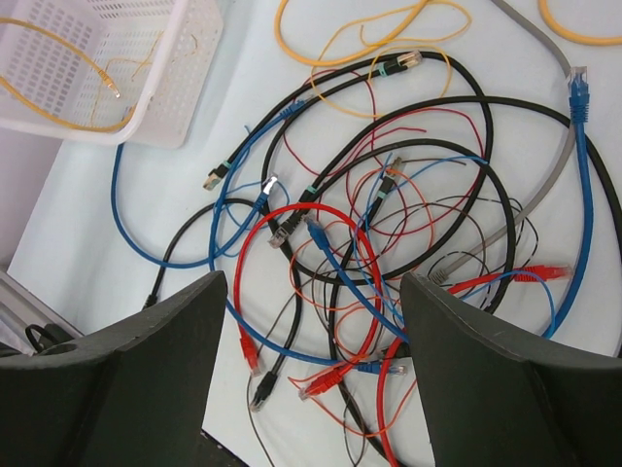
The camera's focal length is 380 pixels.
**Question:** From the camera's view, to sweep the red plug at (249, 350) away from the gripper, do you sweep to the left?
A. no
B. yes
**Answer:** B

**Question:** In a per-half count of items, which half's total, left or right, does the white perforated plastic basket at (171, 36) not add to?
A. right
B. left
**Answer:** A

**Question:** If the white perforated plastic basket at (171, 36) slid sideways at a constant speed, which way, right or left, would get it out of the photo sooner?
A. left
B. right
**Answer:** A

